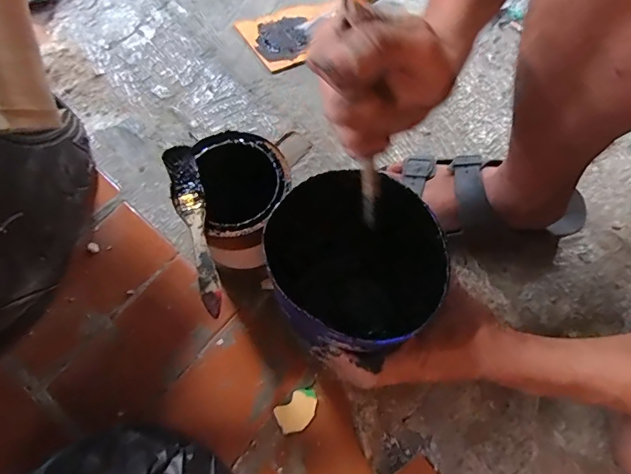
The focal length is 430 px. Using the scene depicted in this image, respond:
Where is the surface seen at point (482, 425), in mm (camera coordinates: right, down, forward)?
(172, 193, 444)

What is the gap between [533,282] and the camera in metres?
0.503

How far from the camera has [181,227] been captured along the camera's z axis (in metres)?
0.533

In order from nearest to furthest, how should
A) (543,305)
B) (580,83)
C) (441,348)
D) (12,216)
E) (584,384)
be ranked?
1. (580,83)
2. (584,384)
3. (441,348)
4. (12,216)
5. (543,305)

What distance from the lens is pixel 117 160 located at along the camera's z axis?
56.6 cm

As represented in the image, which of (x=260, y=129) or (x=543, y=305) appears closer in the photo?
(x=543, y=305)

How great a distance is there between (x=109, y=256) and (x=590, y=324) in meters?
0.560

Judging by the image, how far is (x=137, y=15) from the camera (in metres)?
0.655

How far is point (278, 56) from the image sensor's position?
25.10 inches

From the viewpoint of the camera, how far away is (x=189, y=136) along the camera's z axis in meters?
0.580

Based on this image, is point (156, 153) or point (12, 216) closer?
point (12, 216)

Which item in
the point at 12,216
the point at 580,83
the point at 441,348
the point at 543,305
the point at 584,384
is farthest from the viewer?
the point at 543,305

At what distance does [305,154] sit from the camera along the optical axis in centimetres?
56.9

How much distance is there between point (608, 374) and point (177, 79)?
60.1 centimetres

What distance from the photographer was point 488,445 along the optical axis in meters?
0.436

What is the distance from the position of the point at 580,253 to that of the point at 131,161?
0.579 metres

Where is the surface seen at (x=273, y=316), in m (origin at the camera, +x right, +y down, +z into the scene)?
(-0.047, 0.090, 0.490)

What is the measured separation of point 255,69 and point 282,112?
8.4 centimetres

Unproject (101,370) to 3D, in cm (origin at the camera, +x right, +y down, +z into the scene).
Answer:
(-23.2, 14.5, 46.7)

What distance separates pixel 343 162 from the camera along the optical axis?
56.6 centimetres

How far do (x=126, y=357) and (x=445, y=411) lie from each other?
349mm

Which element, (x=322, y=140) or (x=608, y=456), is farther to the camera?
(x=322, y=140)

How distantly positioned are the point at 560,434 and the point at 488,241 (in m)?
0.215
